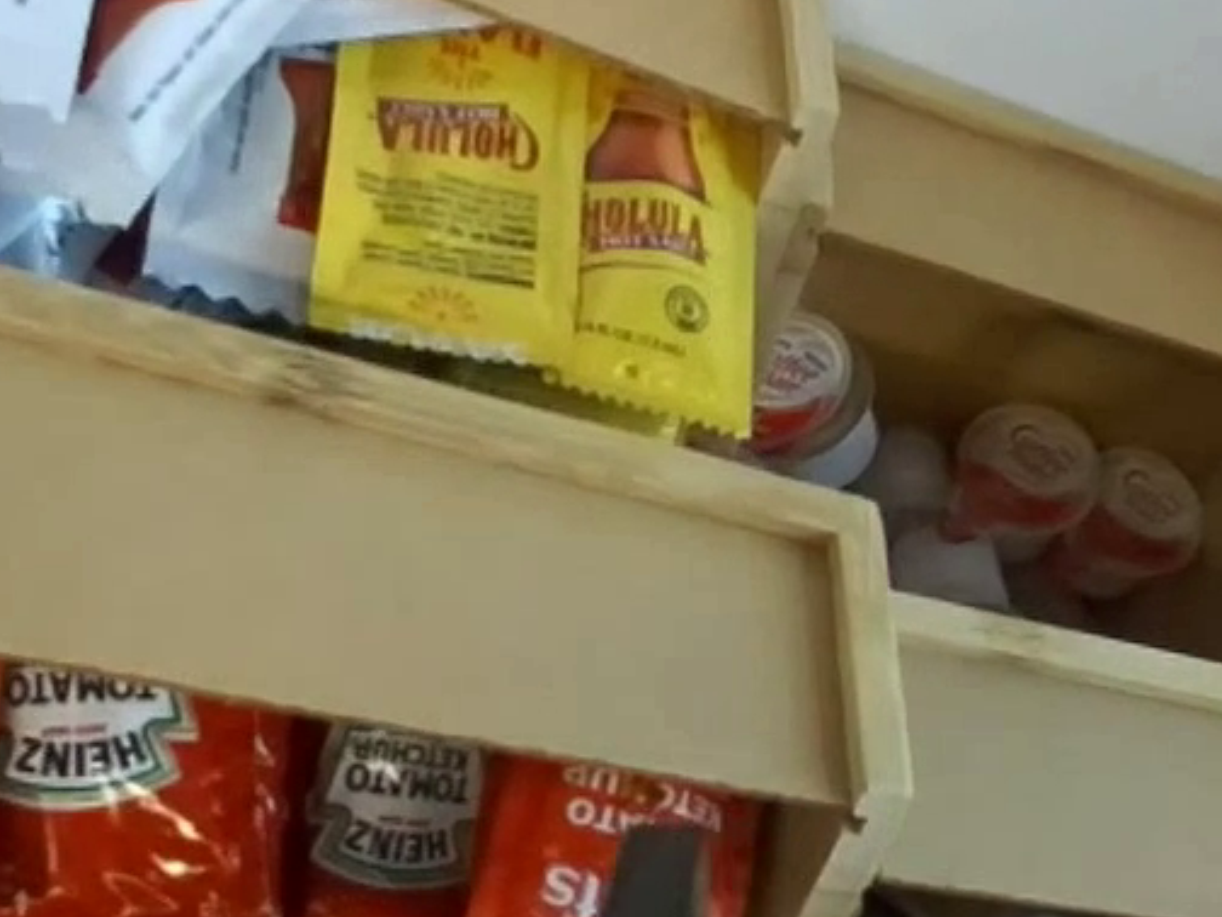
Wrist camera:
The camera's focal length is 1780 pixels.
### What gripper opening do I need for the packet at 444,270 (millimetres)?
Approximately 38 mm

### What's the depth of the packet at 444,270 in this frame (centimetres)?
Approximately 26.9 cm

